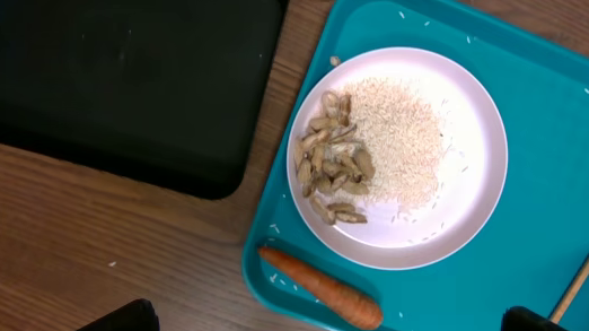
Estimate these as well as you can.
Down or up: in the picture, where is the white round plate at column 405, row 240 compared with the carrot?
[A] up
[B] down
[A] up
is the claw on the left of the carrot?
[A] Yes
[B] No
[A] Yes
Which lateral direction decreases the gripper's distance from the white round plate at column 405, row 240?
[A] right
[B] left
[A] right
